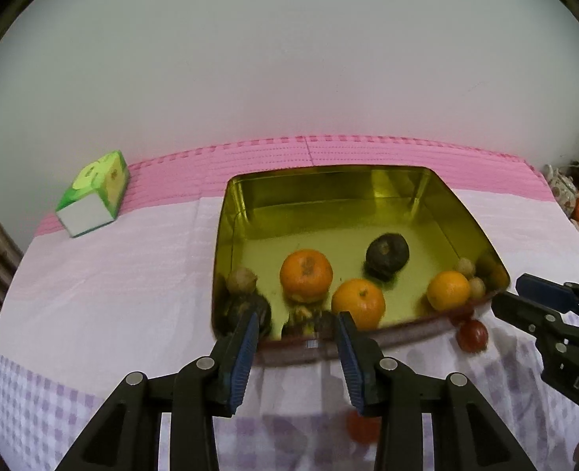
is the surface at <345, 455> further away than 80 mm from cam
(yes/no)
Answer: Yes.
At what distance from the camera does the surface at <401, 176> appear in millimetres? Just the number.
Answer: 256
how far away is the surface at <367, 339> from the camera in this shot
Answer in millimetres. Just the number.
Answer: 89
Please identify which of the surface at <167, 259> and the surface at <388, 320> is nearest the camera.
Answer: surface at <388, 320>
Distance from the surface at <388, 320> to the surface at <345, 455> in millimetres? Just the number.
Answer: 112
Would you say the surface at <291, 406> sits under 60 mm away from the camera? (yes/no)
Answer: No.
